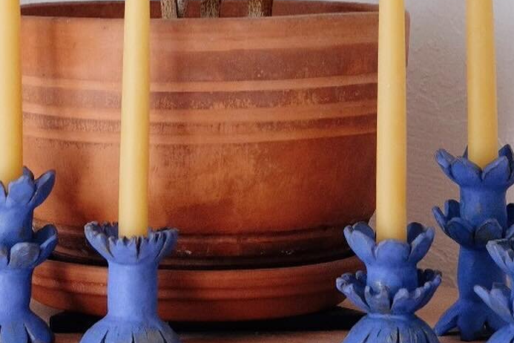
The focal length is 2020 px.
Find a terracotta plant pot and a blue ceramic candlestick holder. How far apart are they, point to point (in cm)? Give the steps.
Terracotta plant pot: at (209, 149), depth ≈ 137.4 cm
Blue ceramic candlestick holder: at (477, 234), depth ≈ 139.4 cm
Gap across the image ≈ 19.5 cm
Depth gap = 139.4 − 137.4 = 2.0 cm
Distance = √(gap across the image² + depth gap²) = √(19.5² + 2.0²) = 19.6 cm
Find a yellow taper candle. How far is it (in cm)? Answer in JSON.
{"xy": [390, 90], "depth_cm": 133.1}
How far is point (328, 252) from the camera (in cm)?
143.0
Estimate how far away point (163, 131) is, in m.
1.378
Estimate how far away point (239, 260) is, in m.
1.396
